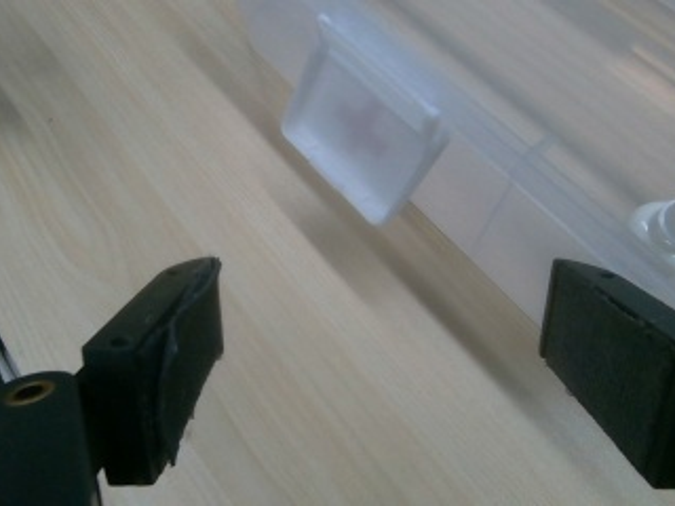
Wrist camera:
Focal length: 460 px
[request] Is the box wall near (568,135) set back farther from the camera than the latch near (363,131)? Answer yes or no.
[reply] yes
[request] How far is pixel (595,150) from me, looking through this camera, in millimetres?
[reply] 250 mm
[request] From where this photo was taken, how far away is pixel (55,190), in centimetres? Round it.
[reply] 27 cm
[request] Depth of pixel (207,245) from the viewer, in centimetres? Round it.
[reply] 25 cm
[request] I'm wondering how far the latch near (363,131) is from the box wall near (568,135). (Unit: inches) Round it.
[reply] 5 in
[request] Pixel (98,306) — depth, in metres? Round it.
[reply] 0.25 m
